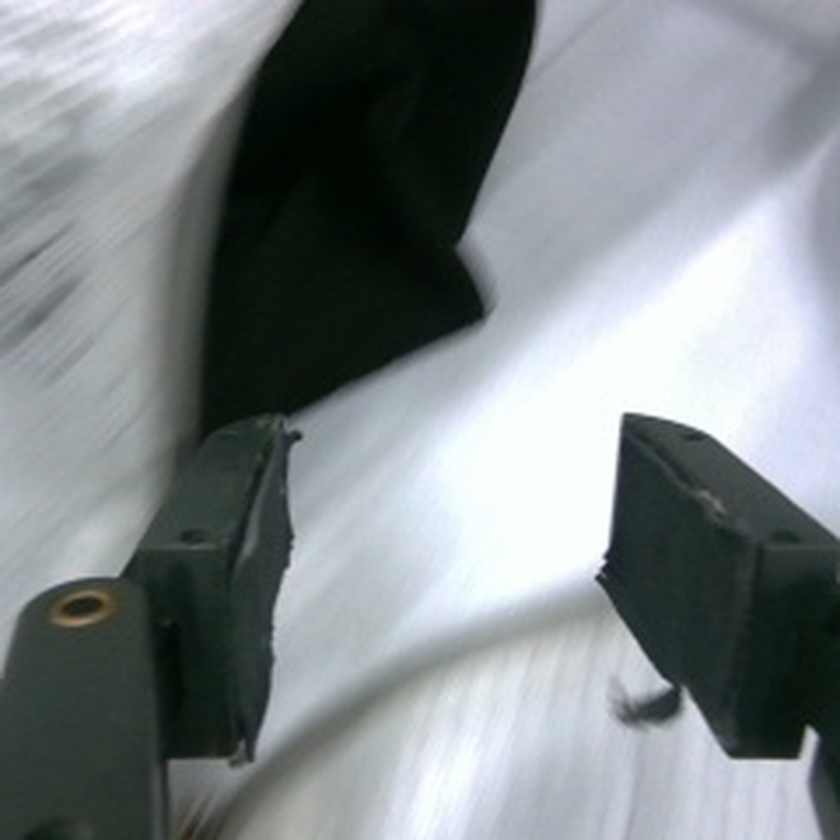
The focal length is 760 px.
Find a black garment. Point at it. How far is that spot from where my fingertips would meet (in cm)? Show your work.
Where the fingertips would meet: at (460, 463), depth ≈ 11.2 cm
Black garment: at (390, 78), depth ≈ 19.2 cm
Ahead = object depth - fingertip depth = 19.2 - 11.2 = 8.0 cm
Right of the fingertips ≈ -1.0 cm
Down from the fingertips ≈ -9.3 cm
Distance = sqrt(ahead^2 + right^2 + down^2) = sqrt(8.0^2 + (-1.0)^2 + (-9.3)^2) = 12.3 cm
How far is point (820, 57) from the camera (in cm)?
22.2
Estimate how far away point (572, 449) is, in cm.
15.7
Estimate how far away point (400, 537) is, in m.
0.144
